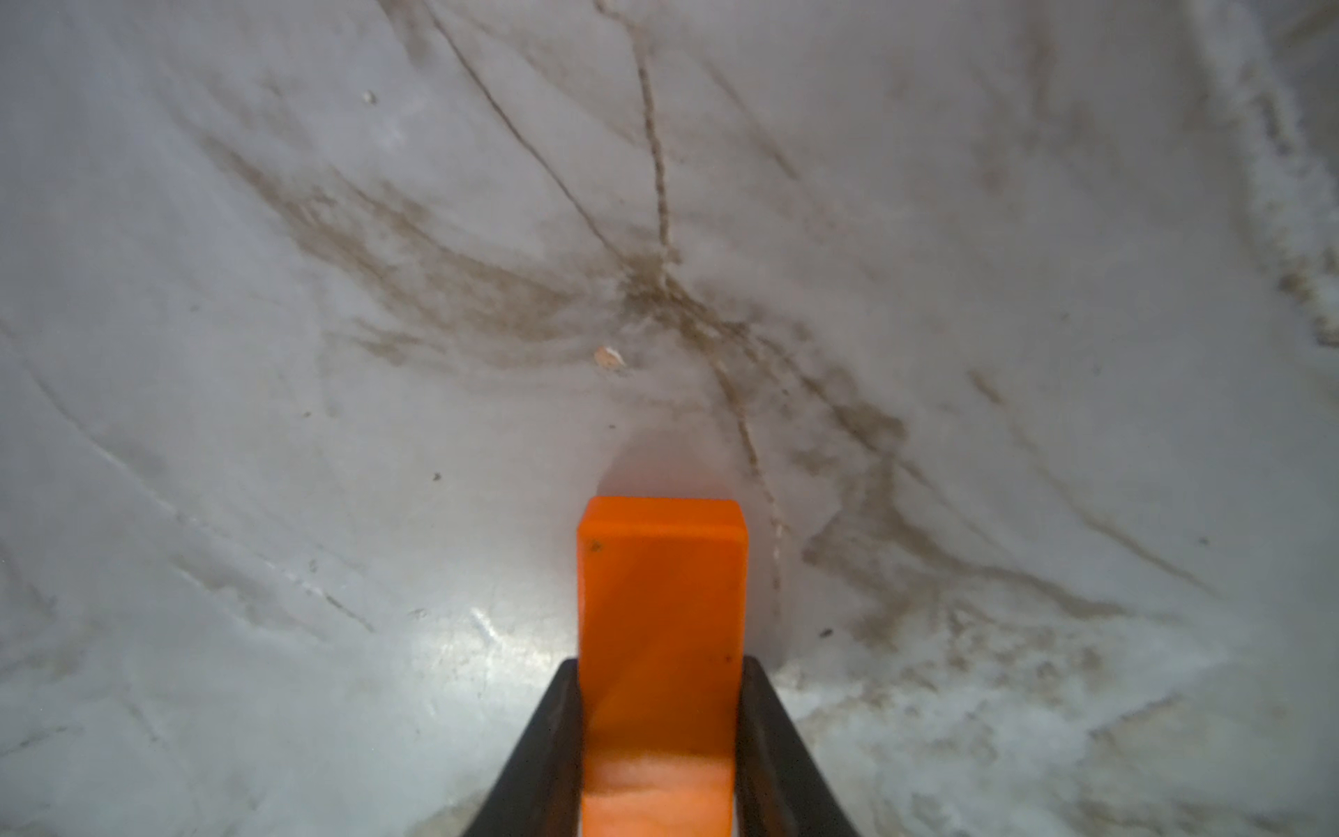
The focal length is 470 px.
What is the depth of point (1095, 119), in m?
0.074
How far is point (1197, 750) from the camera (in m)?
0.093
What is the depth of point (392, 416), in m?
0.092
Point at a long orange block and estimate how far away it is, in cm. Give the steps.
Position in the image: (662, 565)
Endpoints: (579, 667), (740, 667)
Size in the image = 740 − 579 = 161 px
Real size ≈ 2.8 cm
Distance = focal length × real size / size in the image = 470 × 2.8 / 161 = 8.2 cm
